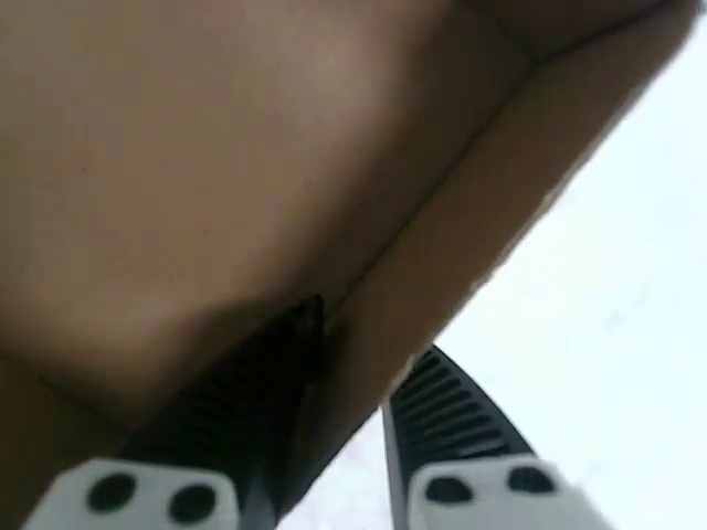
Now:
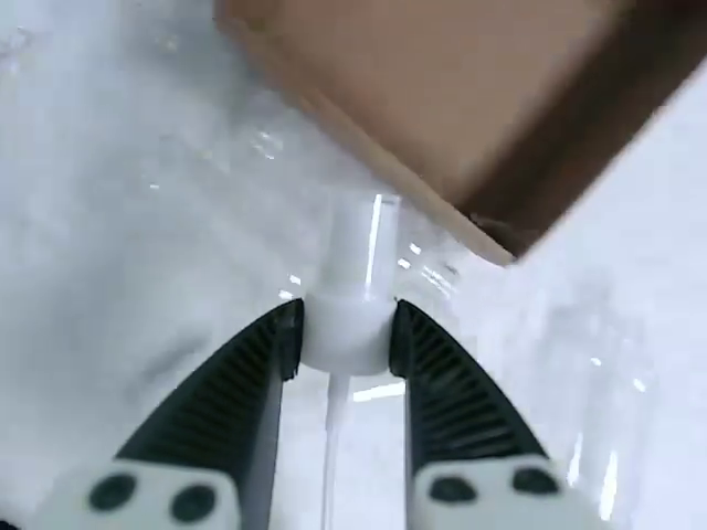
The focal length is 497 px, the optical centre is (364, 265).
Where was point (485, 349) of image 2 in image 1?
out of view
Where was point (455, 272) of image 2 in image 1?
hidden
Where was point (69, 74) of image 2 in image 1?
out of view
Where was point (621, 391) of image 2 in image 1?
out of view
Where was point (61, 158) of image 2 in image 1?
out of view
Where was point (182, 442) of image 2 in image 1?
on the gripper
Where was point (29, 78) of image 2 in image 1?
out of view
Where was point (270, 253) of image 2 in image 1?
out of view
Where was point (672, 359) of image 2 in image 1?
out of view
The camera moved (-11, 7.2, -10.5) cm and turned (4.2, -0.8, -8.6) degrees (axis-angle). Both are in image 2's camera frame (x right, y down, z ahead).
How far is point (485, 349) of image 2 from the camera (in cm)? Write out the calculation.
Same point in image 1: out of view, so can't triangulate
Depth: about 25.1 cm
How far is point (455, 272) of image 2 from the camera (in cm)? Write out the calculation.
Same point in image 1: hidden, so can't triangulate
Depth: about 24.8 cm
